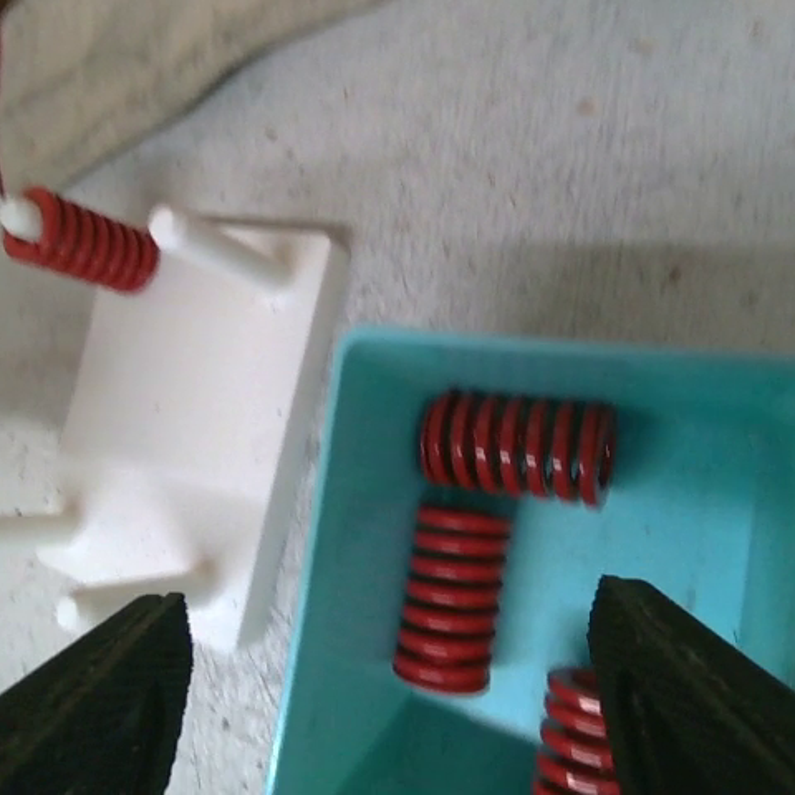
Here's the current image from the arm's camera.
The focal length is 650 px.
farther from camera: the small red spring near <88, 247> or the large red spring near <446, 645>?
small red spring
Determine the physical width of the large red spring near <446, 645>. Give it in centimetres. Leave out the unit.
2.8
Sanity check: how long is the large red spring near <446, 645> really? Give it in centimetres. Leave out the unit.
5.3
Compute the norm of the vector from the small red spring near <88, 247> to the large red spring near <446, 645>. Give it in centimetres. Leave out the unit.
19.2
